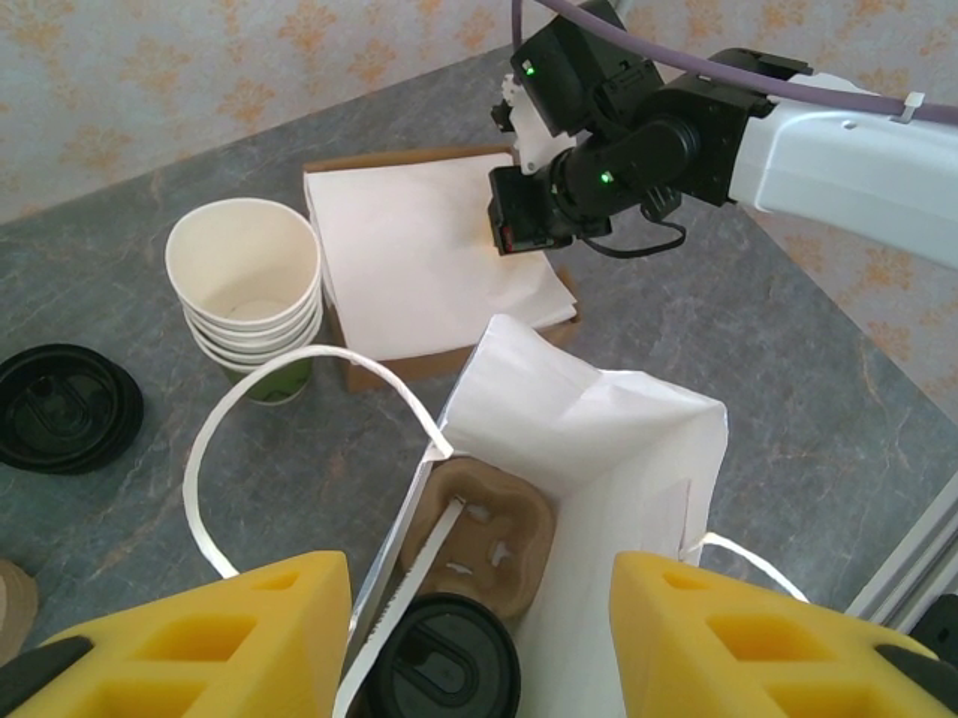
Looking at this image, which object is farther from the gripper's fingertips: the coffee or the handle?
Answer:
coffee
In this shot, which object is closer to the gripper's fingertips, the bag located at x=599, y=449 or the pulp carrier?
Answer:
bag
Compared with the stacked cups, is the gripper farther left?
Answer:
No.
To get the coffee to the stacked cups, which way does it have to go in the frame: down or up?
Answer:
up
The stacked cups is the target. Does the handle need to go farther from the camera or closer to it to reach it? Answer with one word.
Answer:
farther
